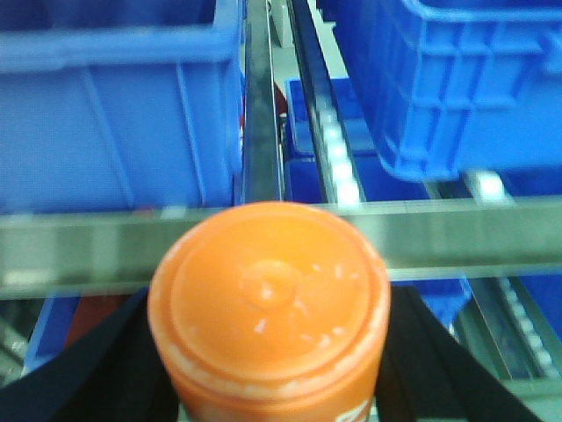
Can you tell how far point (190,84) is from the camera in inches?
12.5
Can you tell how far the cylindrical capacitor at (270,303) is from the camera in inches?
3.2
Can you tell how far point (88,338) is from the camera in inches?
3.4
Can you tell how far point (55,46) is from the camera in inches?
11.2
Can you tell how far point (262,373) is from the camera in inches?
2.9
Can you tell how far point (379,248) is from the camera in inches?
15.4
